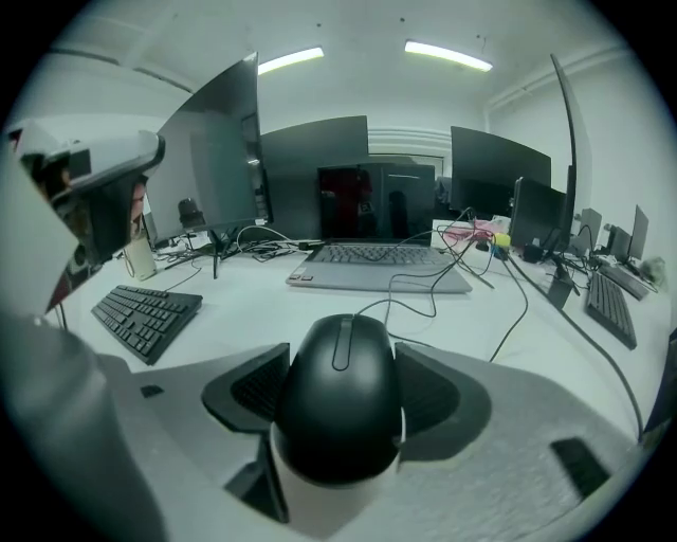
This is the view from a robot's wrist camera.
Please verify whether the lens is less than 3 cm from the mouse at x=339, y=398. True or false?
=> false
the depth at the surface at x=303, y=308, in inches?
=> Depth: 8.7 in.
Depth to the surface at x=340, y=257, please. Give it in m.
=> About 0.357 m.
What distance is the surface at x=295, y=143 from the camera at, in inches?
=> About 21.6 in from the camera.
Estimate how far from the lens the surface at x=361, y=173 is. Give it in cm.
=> It's about 38.0 cm away.
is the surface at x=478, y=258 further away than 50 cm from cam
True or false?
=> false
